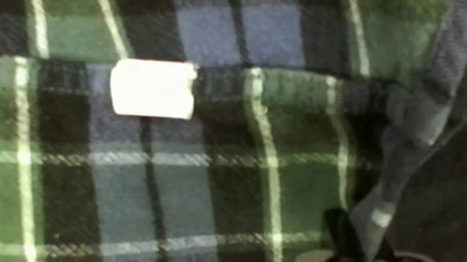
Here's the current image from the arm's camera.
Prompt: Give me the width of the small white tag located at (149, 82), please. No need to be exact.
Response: 0.02 m

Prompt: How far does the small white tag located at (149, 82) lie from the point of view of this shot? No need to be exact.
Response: 0.15 m

